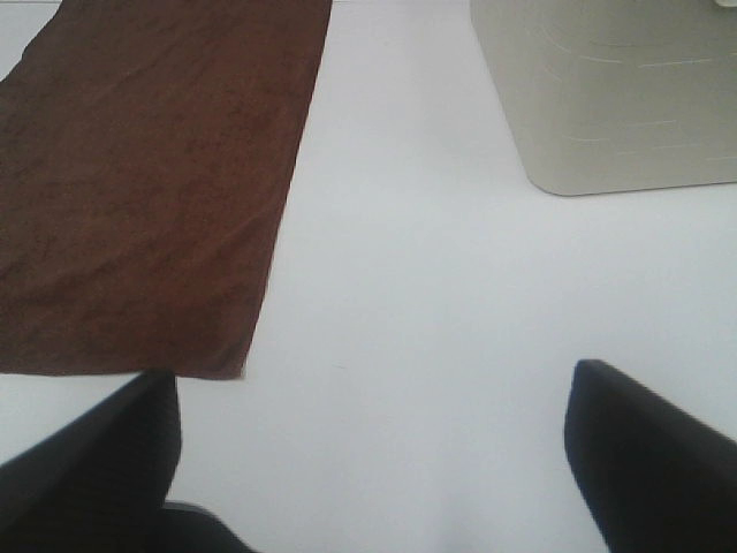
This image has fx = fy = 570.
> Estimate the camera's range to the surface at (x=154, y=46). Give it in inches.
Approximately 24.4 inches.
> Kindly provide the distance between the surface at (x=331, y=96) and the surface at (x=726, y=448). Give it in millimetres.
Estimated: 525 millimetres.
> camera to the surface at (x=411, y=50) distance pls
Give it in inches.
Somewhere near 24.1 inches.
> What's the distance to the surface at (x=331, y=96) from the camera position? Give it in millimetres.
About 567 millimetres from the camera.
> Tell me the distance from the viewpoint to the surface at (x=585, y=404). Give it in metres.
0.111 metres from the camera.
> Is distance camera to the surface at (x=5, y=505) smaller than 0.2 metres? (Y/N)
Y.
